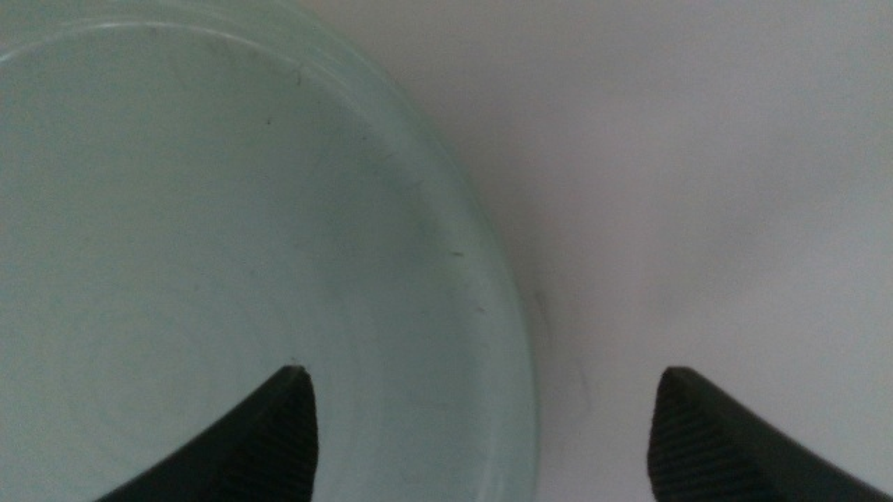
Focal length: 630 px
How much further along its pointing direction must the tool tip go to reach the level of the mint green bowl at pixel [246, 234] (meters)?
~0.037 meters
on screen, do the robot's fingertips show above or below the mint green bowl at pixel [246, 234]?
below
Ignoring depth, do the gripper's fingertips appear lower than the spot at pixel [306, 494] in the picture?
no
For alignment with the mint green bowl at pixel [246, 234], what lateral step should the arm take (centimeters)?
left: 5.2 centimeters
